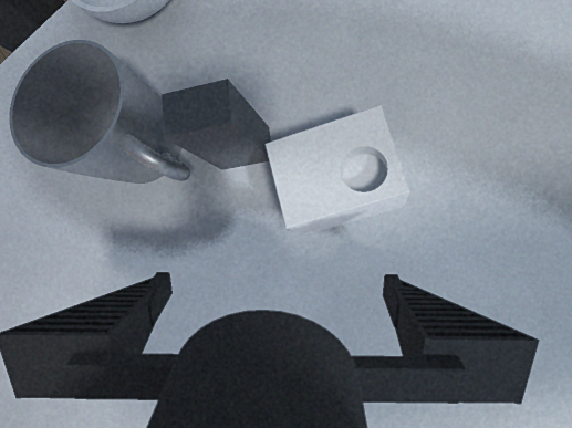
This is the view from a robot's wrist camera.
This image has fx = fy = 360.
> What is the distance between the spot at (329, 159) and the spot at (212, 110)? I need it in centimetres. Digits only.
6
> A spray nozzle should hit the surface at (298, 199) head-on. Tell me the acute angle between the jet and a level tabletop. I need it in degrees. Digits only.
90
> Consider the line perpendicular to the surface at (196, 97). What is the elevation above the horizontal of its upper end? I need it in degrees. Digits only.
90
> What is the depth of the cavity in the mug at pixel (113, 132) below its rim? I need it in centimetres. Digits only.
7
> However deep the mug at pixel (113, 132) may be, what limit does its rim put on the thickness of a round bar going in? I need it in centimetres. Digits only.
7
